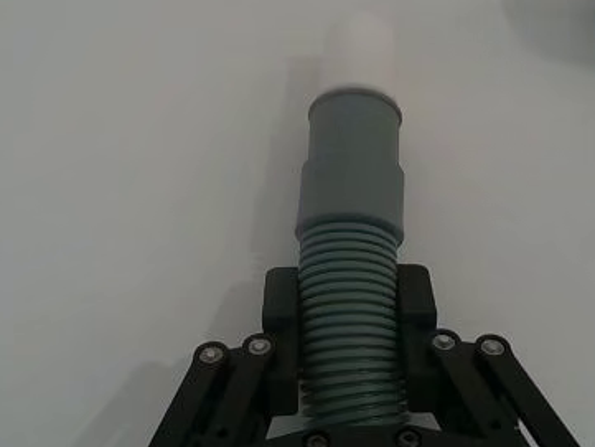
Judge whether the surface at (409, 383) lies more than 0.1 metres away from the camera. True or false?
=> true
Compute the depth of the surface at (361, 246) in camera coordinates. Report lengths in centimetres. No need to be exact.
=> 15
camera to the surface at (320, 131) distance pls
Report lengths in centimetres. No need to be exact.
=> 16
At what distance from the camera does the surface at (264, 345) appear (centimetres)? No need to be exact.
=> 14
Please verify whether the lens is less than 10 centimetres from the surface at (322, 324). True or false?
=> false
